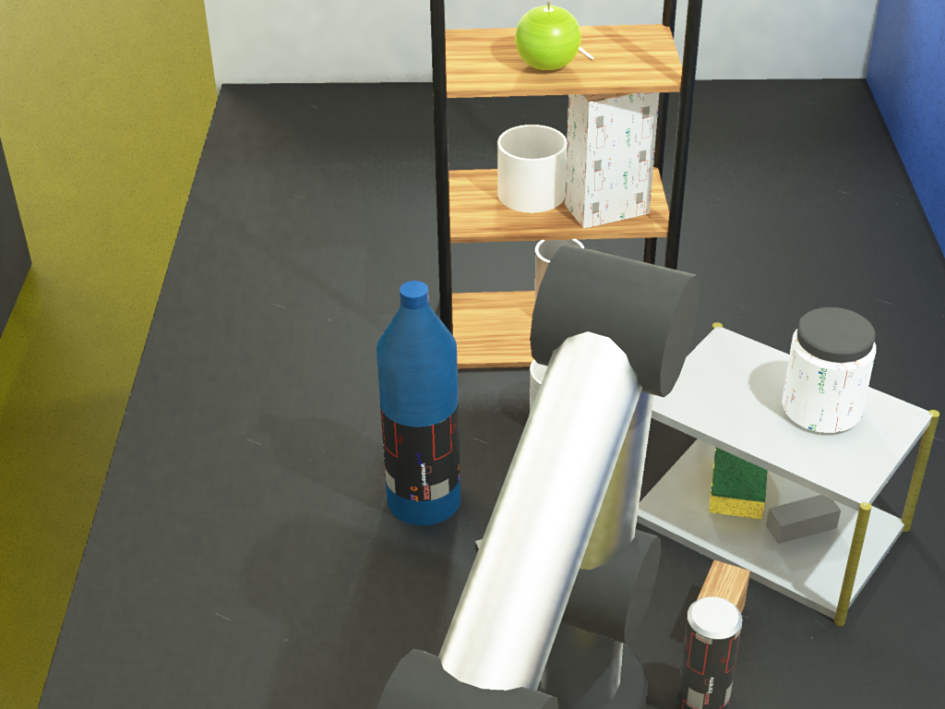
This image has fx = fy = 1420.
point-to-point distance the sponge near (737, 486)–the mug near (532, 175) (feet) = 1.5
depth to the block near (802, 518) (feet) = 5.3
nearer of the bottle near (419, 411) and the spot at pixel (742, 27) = bottle near (419, 411)
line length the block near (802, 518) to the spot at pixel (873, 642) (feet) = 0.5
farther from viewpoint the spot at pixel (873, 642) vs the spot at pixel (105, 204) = spot at pixel (105, 204)
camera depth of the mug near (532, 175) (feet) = 5.8
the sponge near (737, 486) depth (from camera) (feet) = 5.4
